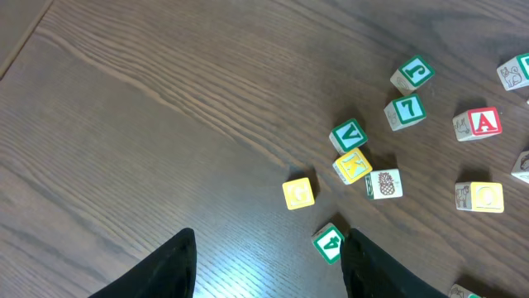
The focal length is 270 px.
**tcp to the yellow cube near (296, 189) along the approach axis, how far
Tell me briefly.**
17.7 cm or so.

**tcp to the pineapple drawing near (386, 185) along the approach axis, how far
Tell me briefly.**
16.9 cm or so.

**tcp to the block near (348, 136) along the approach axis, how far
Tell me briefly.**
20.4 cm or so.

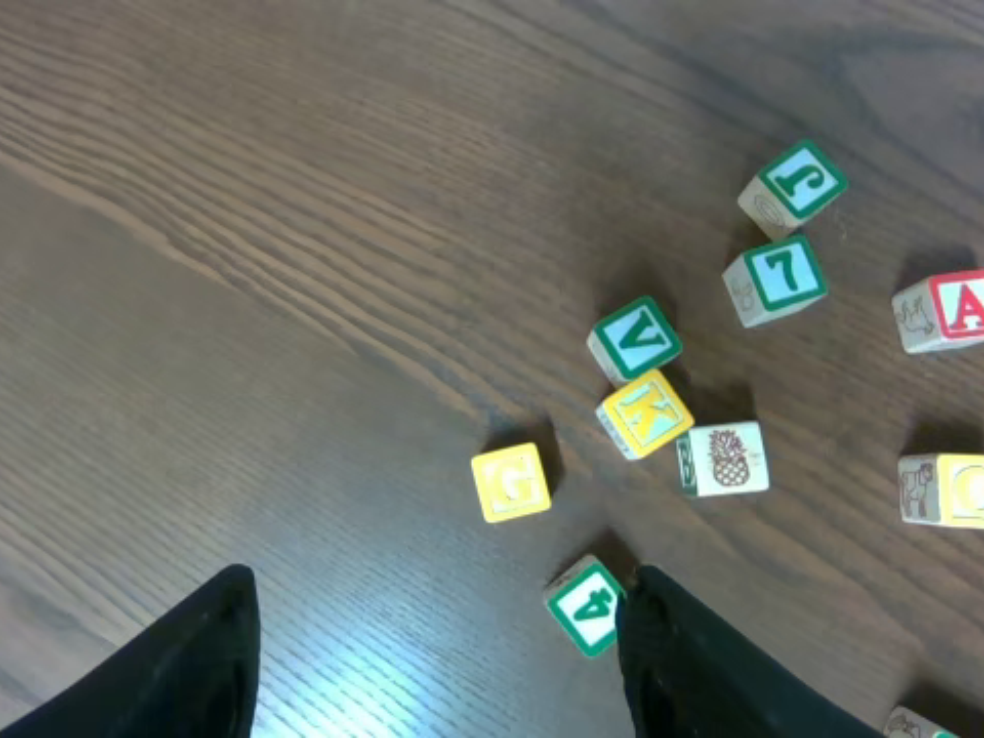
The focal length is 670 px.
**tcp to the yellow cube near (644, 417) along the approach axis, how far
Tell me briefly.**
18.5 cm or so.

**tcp to the block near (958, 488) along the approach axis, how far
Tell me briefly.**
15.4 cm or so.

**tcp to the pineapple drawing along the approach axis, how far
Tell me briefly.**
16.7 cm or so.

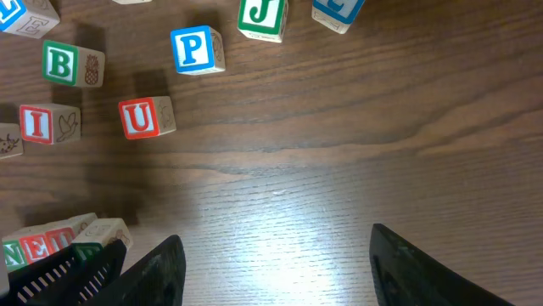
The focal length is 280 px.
**tcp to the pineapple drawing near (91, 75) along the approach axis, how far
Tell me briefly.**
16.1 cm or so.

**tcp to the block near (197, 42) along the approach axis, how far
Tell me briefly.**
14.0 cm or so.

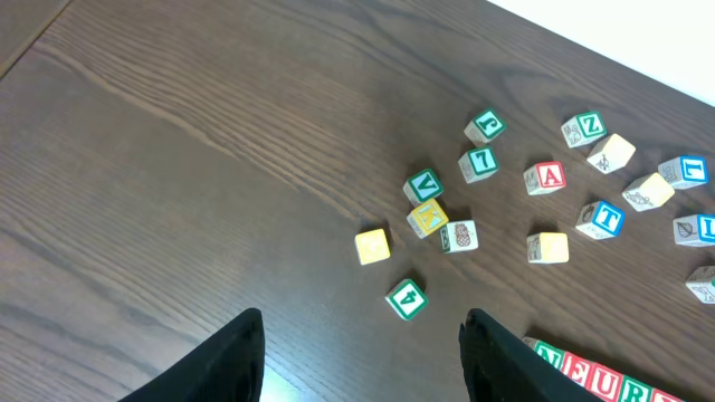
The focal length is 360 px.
**tcp to the block near (649, 191) along the approach axis, how far
Tell me briefly.**
29.5 cm or so.

**tcp to the yellow cube near (371, 240) along the approach axis, how far
Tell me briefly.**
24.6 cm or so.

